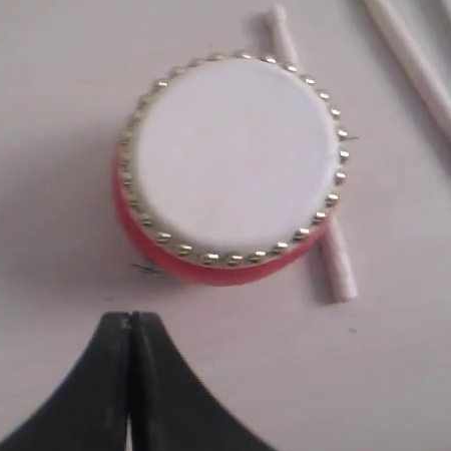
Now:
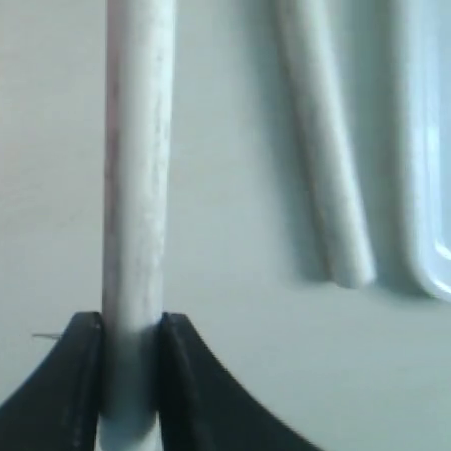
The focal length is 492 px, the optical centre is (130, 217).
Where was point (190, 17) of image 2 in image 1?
[394, 118]
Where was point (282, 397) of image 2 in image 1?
out of view
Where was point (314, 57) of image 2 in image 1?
out of view
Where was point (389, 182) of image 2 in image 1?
out of view
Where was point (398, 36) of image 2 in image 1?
out of view
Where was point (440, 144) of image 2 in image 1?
out of view
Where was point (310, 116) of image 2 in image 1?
out of view
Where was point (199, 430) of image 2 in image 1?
on the gripper
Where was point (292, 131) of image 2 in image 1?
out of view
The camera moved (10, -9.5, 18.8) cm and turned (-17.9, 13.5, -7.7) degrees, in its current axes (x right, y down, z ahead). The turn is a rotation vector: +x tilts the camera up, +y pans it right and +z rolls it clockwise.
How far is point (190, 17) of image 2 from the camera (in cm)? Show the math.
Match in image 1: (394, 118)
Lens distortion: small
Corrected for the turn = (394, 118) rotated by (17.9, -13.5, 7.7) degrees = (298, -8)
Disparity in x = 298 − 190 = 108 px
Pixels from centre = 298 − 130 = 168 px
Depth = (focal length × move right − pixels from centre × move ahead) ÷ disparity = (492 × 10 − 168 × 18.8) ÷ 108 = (4920 − 3158.4) ÷ 108 = 1761.6 ÷ 108 = 16.3 cm
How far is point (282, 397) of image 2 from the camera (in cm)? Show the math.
Match in image 1: out of view, so can't triangulate
Estimated depth ≈ 20.4 cm
